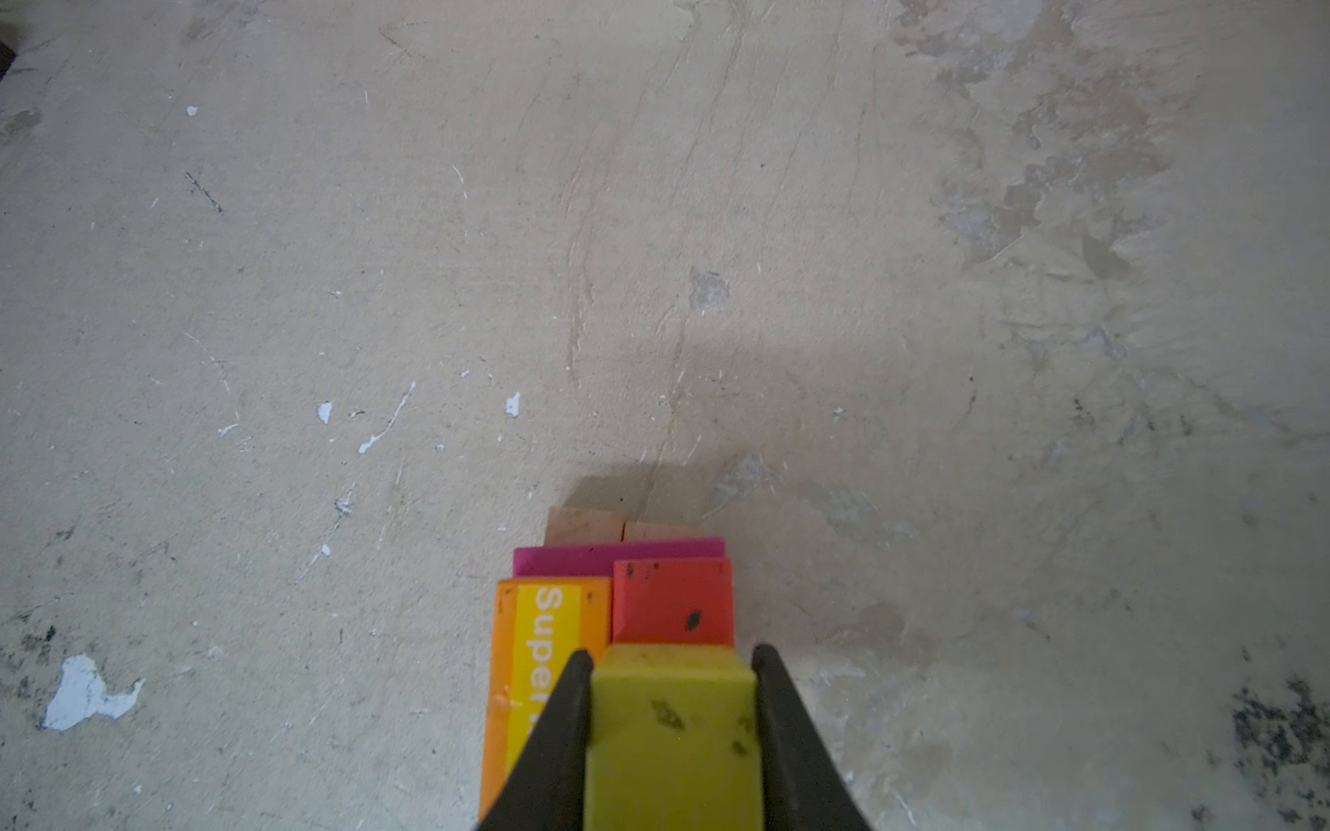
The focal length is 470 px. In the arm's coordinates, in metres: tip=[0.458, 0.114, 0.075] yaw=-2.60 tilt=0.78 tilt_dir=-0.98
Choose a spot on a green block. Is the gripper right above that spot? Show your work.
Green block: at (672, 742)
Where the gripper would land: (658, 680)
Error right in the image ≈ 0.004 m
Error up in the image ≈ -0.006 m
Image right, in the arm's axes = (cos(yaw), sin(yaw)) = (cos(-2.60), sin(-2.60)) = (-0.857, -0.516)
Image up, in the arm's axes = (-sin(yaw), cos(yaw)) = (0.516, -0.857)
Move = error right × image right + error up × image up = 0.004 × (-0.857, -0.516) + (-0.006) × (0.516, -0.857) = (-0.007, 0.003) m
Target = tip + move = (0.458, 0.114) + (-0.007, 0.003) = (0.451, 0.117) m
Distance to move = √((-0.007)² + 0.003²) = 0.008 m
Lined up (within 0.02 m)? 0.008 < 0.02, so yes
